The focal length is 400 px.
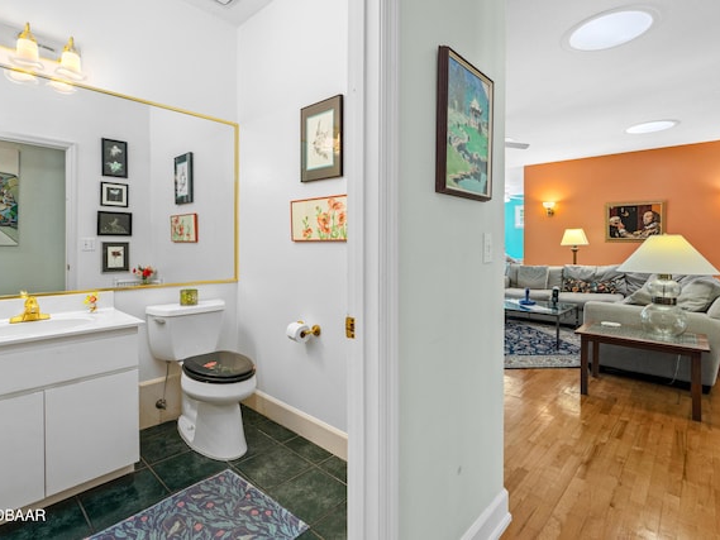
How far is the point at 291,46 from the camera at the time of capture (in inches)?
91.4

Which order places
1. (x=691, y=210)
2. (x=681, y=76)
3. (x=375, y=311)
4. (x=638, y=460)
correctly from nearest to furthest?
1. (x=375, y=311)
2. (x=638, y=460)
3. (x=681, y=76)
4. (x=691, y=210)

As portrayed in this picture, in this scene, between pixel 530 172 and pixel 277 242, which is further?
pixel 530 172

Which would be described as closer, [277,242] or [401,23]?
[401,23]

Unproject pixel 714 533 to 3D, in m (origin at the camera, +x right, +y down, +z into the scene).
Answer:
(1.41, 1.05, 1.64)

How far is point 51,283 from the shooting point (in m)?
2.03

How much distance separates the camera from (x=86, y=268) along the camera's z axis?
84.7 inches

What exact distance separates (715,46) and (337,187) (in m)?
3.04

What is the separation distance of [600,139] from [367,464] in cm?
593

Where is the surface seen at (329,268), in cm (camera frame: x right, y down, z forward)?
(-17, -1, 218)

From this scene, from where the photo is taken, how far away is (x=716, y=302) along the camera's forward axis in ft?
10.4

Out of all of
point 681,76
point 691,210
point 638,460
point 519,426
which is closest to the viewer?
point 638,460

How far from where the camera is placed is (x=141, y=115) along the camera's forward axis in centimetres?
233

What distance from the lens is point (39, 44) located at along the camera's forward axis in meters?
1.97

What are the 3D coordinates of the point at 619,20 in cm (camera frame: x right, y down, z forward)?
(165, -159, 260)

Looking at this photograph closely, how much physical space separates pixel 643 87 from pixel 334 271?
3.55 m

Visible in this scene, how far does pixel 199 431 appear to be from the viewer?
7.10ft

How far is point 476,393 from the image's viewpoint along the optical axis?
4.83 ft

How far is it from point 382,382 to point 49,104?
2225 mm

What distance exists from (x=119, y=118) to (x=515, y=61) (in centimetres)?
285

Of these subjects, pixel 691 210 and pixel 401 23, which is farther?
pixel 691 210

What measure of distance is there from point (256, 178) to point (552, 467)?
240 centimetres

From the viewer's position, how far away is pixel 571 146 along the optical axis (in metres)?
5.85
